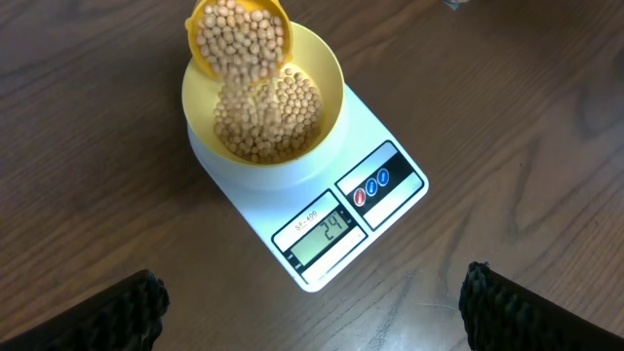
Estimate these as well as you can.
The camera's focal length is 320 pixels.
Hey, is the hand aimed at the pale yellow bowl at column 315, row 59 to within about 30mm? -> no
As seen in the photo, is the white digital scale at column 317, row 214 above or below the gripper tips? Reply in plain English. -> The white digital scale at column 317, row 214 appears above the gripper tips in the photo.
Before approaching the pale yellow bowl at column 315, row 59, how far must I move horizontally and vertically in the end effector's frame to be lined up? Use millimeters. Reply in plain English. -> The in-plane displacement from the gripper axis to the pale yellow bowl at column 315, row 59 amounts to 1mm to the right and 43mm up.
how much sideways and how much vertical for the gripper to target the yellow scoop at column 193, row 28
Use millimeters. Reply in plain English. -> Lining the jaws up with the yellow scoop at column 193, row 28 requires a translation of 75mm to the left and 68mm up.
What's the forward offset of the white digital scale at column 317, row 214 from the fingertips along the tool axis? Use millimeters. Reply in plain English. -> To be level with the white digital scale at column 317, row 214, the gripper must still advance 164mm.
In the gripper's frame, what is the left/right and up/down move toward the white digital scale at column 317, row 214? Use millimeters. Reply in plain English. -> To line the gripper up with the white digital scale at column 317, row 214 in its own frame, it should move 3mm to the right and 81mm down.
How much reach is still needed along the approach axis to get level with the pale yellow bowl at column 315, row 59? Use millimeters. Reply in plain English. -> In the pointing direction, the distance still to close between the jaws and the pale yellow bowl at column 315, row 59 is 202mm.
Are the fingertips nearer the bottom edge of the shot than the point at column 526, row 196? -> Yes.
